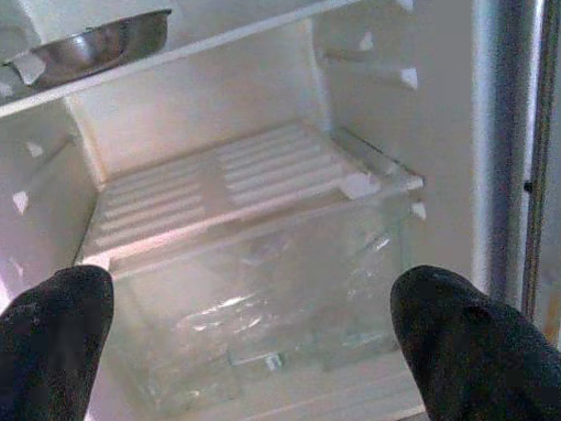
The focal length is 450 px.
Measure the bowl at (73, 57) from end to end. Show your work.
Actual size ≈ 14.0 cm
Endpoints: (17, 76), (168, 26)
Size in the image = sqrt((168 - 17)^2 + (76 - 26)^2) = 159 px
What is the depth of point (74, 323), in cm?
7.7
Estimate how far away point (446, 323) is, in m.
0.08
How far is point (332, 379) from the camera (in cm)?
54.5
